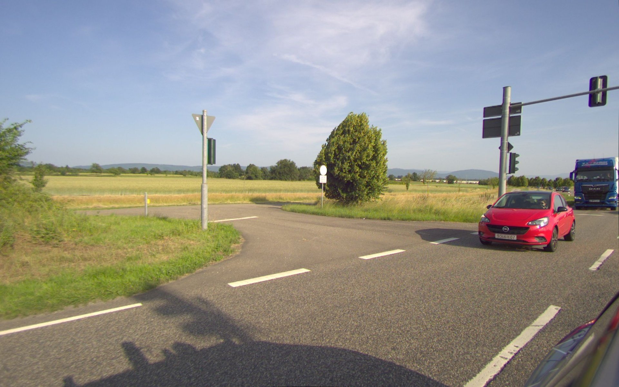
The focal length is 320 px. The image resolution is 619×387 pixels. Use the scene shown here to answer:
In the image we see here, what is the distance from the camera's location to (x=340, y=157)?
21.9 meters

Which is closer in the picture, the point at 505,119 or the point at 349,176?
the point at 505,119

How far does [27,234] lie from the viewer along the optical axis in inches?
308

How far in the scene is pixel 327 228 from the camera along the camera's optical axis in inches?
474

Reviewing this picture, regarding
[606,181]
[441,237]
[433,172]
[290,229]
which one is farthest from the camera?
[433,172]

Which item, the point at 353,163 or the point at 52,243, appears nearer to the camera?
the point at 52,243

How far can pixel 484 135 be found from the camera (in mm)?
19307

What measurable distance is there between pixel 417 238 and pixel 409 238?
0.28 metres

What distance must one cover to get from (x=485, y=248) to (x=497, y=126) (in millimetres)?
13602

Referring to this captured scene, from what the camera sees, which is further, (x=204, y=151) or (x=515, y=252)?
(x=204, y=151)

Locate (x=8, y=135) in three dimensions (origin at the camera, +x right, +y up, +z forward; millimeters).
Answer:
(-10842, 1907, 11697)

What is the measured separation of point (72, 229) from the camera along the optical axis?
890 centimetres

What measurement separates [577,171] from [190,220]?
93.0 ft

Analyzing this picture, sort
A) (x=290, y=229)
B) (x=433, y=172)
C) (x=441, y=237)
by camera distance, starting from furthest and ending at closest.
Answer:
(x=433, y=172), (x=290, y=229), (x=441, y=237)

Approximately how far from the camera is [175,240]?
9073 millimetres

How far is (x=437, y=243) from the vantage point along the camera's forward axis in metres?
8.95

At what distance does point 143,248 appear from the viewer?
25.7 feet

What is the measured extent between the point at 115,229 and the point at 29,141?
18.4ft

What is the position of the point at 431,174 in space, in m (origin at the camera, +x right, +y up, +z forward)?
(20.67, 2.41, 52.62)

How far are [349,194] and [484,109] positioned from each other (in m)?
9.62

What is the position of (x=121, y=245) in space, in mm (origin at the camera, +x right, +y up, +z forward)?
(-4753, -1380, 8281)

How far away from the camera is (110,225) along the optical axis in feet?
36.6

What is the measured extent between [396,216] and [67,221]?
1308 cm
